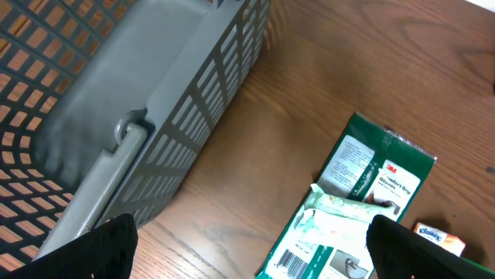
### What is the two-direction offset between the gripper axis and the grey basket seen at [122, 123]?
6.7 cm left and 2.1 cm up should do it.

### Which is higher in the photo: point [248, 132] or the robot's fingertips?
Point [248, 132] is higher in the photo.

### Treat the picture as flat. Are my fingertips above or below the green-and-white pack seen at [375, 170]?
In the picture, the fingertips are below the green-and-white pack seen at [375, 170].

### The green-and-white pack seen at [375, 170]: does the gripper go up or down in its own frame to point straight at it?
In the end effector's frame, the vertical direction toward the green-and-white pack seen at [375, 170] is down.

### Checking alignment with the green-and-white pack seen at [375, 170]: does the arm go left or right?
My answer: right.

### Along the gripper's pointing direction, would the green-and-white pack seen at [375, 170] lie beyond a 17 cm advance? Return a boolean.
true

